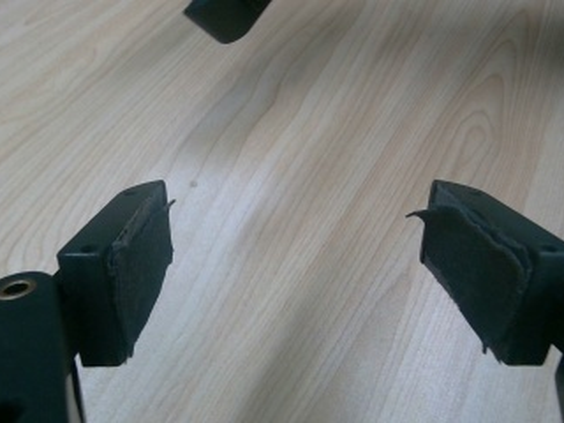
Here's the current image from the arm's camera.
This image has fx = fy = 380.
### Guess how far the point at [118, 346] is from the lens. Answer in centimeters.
about 6.9 cm

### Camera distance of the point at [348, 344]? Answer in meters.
about 0.160 m

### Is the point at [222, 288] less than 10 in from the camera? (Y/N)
Y

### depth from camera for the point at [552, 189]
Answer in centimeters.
about 20.3 cm

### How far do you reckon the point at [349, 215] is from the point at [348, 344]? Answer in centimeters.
about 6.2 cm

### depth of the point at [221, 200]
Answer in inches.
about 7.6 in

